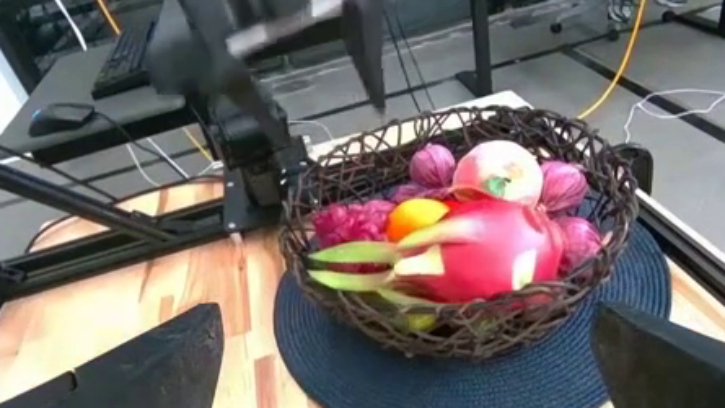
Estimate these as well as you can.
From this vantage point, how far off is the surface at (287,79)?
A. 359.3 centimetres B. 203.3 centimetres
A. 359.3 centimetres
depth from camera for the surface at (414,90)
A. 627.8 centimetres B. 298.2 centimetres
B. 298.2 centimetres
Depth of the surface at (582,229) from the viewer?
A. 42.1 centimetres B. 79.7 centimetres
A. 42.1 centimetres
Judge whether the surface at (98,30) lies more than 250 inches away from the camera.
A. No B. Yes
A. No
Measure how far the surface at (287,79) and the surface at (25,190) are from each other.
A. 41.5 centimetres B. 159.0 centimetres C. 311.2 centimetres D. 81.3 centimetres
C. 311.2 centimetres
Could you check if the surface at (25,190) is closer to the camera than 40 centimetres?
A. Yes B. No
B. No
